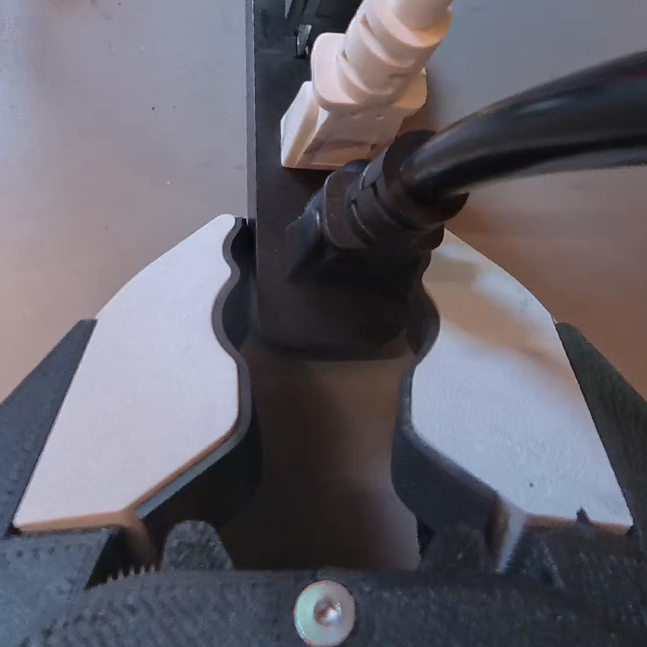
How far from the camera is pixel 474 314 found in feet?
0.312

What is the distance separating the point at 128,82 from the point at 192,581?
0.443 feet

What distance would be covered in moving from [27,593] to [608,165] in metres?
0.073

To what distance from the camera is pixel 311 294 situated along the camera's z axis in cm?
12.2

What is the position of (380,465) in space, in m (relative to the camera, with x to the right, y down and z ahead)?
(0.016, 0.037, 0.148)

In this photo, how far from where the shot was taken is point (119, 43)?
0.464 ft

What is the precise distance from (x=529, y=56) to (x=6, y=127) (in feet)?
0.557

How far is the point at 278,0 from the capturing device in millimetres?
128

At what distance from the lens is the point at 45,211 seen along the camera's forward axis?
0.134m

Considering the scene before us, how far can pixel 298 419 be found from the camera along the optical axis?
14.4 centimetres

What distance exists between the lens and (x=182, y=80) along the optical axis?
0.475 feet

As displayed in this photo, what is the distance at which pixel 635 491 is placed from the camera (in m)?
0.068

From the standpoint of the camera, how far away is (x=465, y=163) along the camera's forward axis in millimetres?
61

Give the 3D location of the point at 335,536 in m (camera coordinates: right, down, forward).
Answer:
(0.003, 0.054, 0.143)

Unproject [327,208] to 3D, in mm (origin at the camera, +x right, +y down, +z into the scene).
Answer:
(1, -21, 90)
